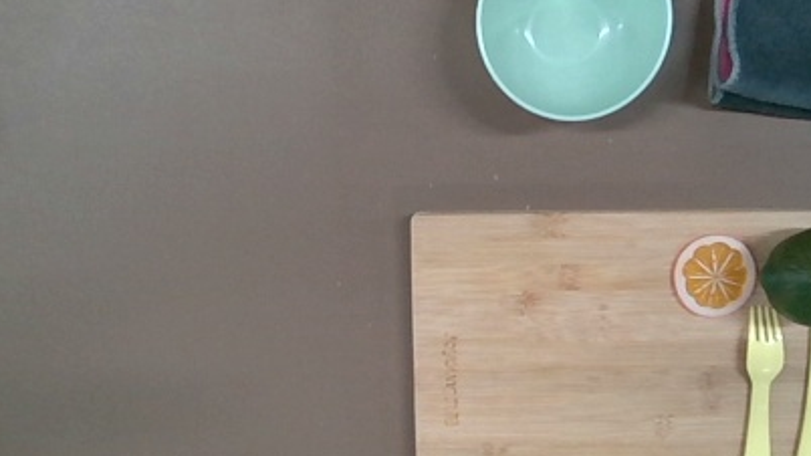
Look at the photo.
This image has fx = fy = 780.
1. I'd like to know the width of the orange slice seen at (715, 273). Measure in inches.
It measures about 2.2 in.
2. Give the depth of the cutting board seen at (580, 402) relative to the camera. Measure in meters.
Close to 0.569 m.
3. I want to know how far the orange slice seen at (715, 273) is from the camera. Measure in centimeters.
I'd say 54.5 cm.
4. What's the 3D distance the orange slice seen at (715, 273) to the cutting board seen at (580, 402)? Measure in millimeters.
Looks like 134 mm.
